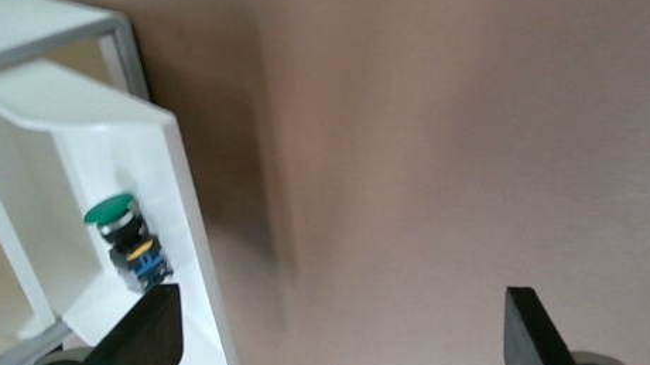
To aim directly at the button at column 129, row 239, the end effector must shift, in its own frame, down.
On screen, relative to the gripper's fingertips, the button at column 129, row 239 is higher.
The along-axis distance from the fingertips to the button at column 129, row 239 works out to 10.3in.
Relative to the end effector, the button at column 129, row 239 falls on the left.
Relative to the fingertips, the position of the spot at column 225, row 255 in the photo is higher.
